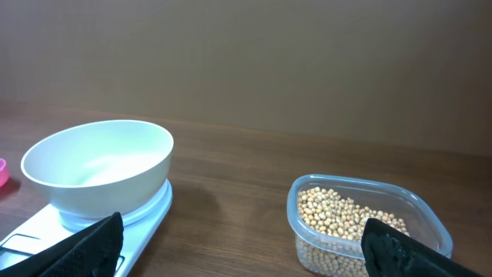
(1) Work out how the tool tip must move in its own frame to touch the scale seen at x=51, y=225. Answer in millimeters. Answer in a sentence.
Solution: The hand-frame displacement from the fingertips to the scale seen at x=51, y=225 is 229mm left, 145mm down and 150mm forward.
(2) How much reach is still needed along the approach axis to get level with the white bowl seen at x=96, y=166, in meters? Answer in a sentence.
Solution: Along where the gripper points, the separation between its tips and the white bowl seen at x=96, y=166 is 0.243m.
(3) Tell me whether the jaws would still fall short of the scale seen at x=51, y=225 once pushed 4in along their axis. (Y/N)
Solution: Y.
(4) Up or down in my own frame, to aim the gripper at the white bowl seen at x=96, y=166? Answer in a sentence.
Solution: To aim directly at the white bowl seen at x=96, y=166, the end effector must shift, in its own frame, down.
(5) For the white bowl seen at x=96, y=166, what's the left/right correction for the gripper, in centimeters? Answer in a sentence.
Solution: Centering the tool tip on the white bowl seen at x=96, y=166 calls for a sideways translation of 21.9cm left.
